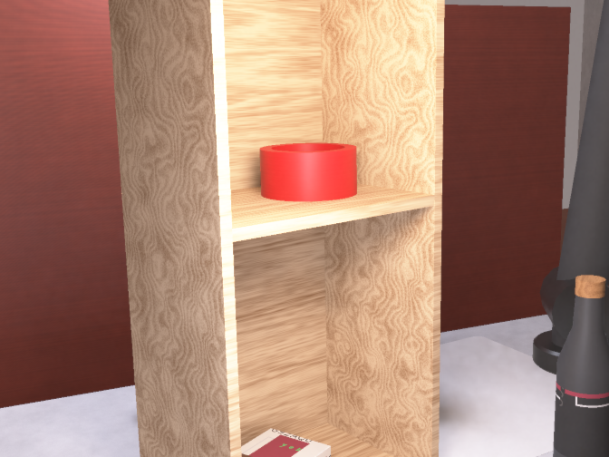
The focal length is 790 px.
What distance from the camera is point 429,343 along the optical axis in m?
0.834

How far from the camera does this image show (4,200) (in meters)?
1.284

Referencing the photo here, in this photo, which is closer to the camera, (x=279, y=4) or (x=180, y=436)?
(x=180, y=436)

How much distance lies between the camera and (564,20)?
162.8 cm

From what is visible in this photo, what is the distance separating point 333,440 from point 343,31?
0.479 meters

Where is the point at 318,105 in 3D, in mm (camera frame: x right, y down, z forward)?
(16, -142, 914)

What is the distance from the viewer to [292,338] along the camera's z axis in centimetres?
94.0

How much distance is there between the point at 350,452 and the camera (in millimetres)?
920

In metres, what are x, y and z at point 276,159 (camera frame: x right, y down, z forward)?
(-0.027, -0.068, 0.776)

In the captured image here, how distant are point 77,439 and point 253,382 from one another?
0.841ft

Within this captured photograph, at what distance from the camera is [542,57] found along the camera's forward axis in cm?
162.4

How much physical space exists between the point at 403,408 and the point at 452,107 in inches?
32.90

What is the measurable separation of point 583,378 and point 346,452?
284 mm

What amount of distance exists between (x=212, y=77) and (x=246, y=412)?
17.37 inches

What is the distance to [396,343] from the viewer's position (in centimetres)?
87.4

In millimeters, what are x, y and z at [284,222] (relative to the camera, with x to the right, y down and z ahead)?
(-18, -5, 683)

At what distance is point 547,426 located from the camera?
99.2cm

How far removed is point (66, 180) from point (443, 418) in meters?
0.720

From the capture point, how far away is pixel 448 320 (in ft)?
5.419
